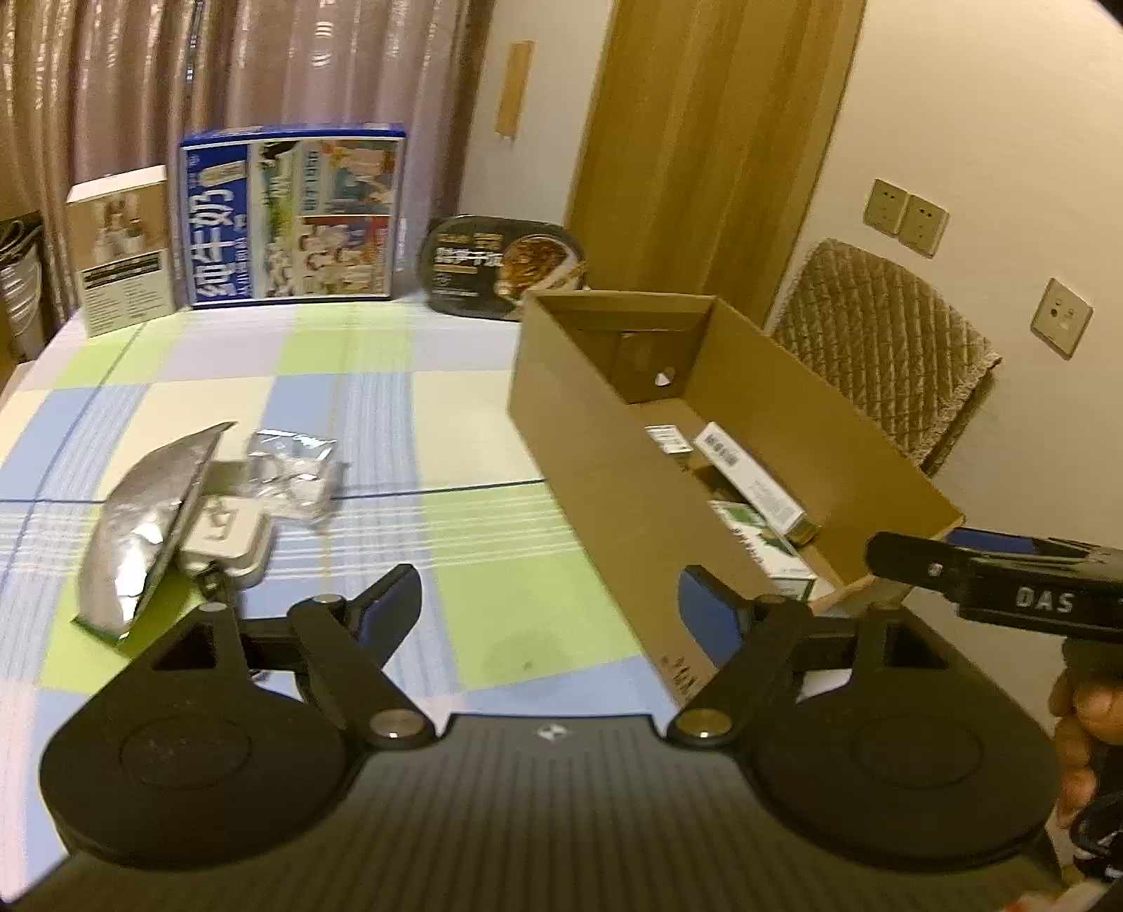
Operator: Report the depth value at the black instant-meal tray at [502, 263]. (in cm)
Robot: 62.2 centimeters
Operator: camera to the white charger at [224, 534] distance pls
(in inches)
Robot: 11.7 inches
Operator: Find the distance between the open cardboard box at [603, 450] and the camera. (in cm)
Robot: 33.7 centimeters
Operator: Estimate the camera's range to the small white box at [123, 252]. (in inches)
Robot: 17.2 inches
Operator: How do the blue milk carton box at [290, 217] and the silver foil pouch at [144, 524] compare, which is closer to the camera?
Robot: the silver foil pouch
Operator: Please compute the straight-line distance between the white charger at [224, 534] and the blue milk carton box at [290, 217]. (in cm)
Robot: 41.3 centimeters
